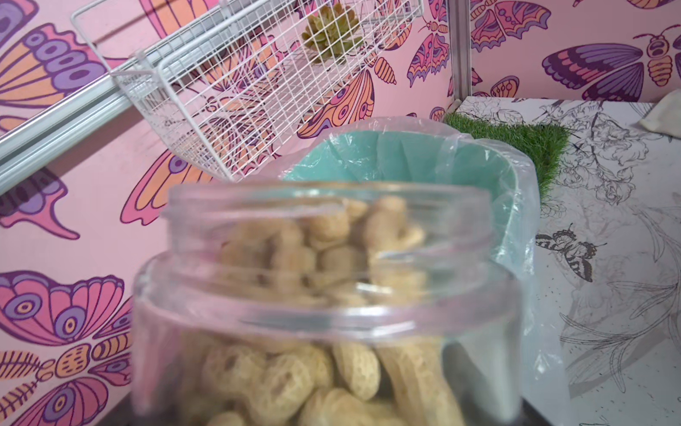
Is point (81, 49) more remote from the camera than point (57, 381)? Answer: No
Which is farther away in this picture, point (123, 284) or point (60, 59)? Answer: Farther: point (123, 284)
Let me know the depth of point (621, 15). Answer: I'd estimate 0.526 metres.
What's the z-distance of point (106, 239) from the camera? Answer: Its depth is about 0.303 metres.
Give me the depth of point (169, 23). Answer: Close to 0.292 metres.
